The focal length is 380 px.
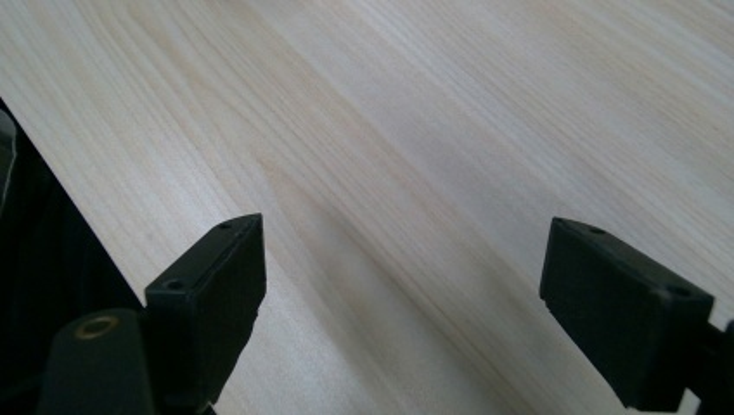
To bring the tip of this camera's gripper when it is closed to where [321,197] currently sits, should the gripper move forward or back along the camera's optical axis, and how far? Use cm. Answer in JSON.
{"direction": "forward", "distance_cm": 2.4}

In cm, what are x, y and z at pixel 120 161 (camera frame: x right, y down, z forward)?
(-9.9, -1.8, 15.1)

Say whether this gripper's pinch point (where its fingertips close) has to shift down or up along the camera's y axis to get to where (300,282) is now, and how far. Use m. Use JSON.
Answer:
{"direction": "down", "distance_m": 0.020}

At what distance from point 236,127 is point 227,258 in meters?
0.086

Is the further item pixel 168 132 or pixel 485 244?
pixel 168 132

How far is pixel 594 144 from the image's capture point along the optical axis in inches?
5.00

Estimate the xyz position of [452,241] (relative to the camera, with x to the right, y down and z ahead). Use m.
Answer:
(0.029, 0.012, 0.127)

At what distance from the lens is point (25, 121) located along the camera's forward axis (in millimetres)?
159

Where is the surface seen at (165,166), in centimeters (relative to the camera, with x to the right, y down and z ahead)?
(-7.9, -1.6, 14.7)

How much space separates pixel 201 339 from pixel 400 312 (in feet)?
0.243

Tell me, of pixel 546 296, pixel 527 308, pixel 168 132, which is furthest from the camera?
pixel 168 132

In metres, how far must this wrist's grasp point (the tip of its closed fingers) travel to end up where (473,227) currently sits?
0.031

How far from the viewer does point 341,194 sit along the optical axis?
0.444ft

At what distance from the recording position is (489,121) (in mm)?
133

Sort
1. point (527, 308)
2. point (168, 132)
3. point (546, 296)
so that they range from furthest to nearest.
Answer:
point (168, 132)
point (527, 308)
point (546, 296)

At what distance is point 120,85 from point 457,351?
6.66 inches

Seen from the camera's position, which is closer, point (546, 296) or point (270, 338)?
point (546, 296)

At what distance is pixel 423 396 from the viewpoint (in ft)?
0.392

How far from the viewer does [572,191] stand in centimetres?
12.5

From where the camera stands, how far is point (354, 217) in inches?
5.25

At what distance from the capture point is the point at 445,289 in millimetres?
125

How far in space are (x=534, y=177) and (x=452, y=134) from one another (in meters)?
0.031

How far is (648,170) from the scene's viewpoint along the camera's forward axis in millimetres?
123

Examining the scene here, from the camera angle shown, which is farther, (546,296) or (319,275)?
(319,275)

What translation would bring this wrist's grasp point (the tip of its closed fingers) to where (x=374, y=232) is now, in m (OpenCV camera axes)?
(-0.006, 0.002, 0.019)

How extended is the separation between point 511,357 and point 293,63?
0.432 ft

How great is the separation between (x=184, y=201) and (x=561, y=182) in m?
0.137
